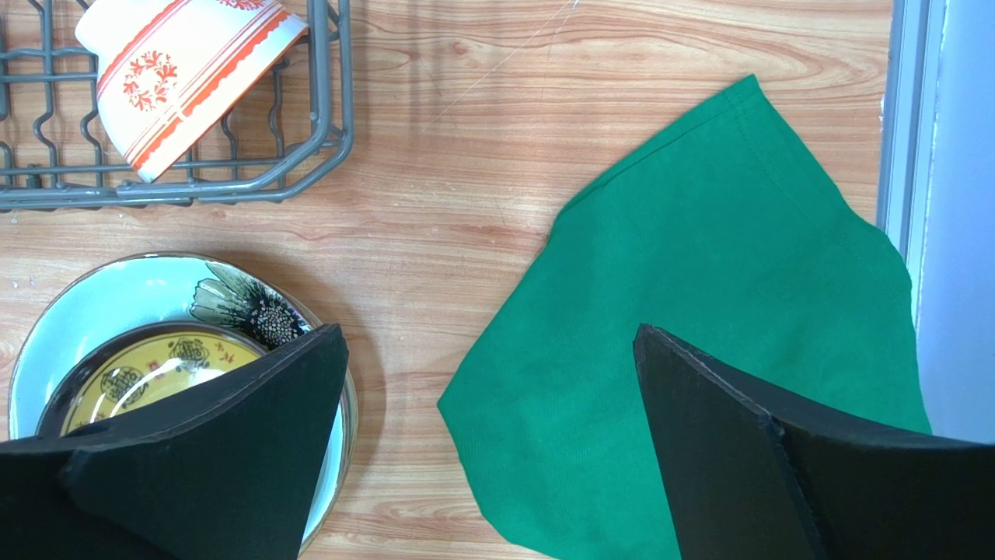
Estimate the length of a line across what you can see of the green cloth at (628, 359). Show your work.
Physical span ~ 28.2 cm
Opposite edges: (456, 446), (881, 232)
Apparent span = sqrt((881 - 456)**2 + (446 - 232)**2) = 476 px
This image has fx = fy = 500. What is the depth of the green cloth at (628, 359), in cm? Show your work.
Depth = focal length * physical span / apparent span = 500 * 28.2 / 476 = 29.6 cm
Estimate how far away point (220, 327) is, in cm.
29.2
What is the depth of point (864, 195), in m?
0.307
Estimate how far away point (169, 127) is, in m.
0.209
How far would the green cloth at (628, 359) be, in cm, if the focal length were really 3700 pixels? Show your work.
Depth = focal length * physical span / apparent span = 3700 * 28.2 / 476 = 219.2 cm
